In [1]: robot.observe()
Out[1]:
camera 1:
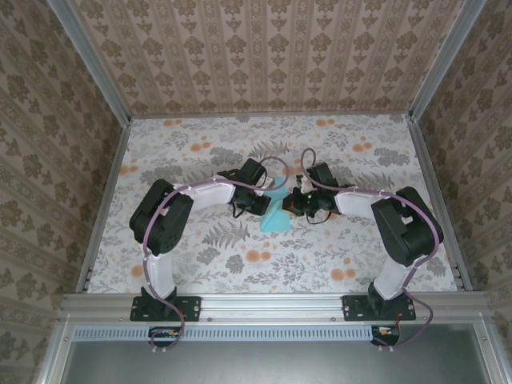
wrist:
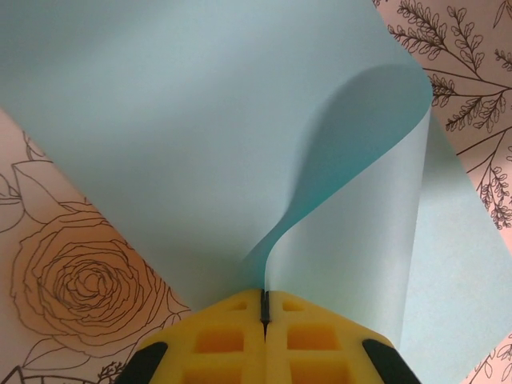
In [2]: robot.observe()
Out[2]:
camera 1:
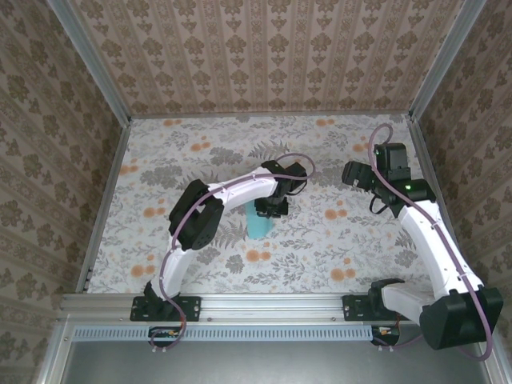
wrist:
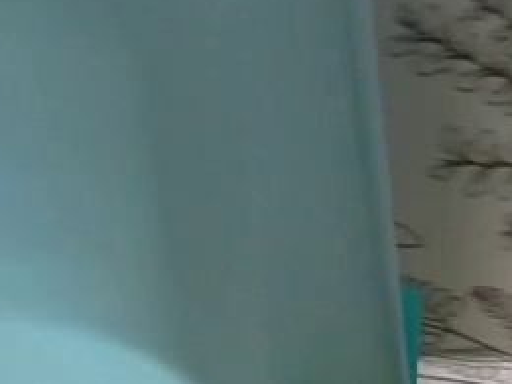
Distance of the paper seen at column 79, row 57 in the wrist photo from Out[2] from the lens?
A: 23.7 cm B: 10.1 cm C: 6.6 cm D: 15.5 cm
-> B
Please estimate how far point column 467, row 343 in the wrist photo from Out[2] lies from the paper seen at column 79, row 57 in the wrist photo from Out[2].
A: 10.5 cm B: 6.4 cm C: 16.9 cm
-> B
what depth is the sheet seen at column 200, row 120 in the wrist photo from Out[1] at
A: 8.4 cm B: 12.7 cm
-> A
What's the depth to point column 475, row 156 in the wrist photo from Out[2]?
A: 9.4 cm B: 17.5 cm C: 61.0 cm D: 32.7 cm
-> A
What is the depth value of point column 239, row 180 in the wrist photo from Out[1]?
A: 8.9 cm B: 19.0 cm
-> A
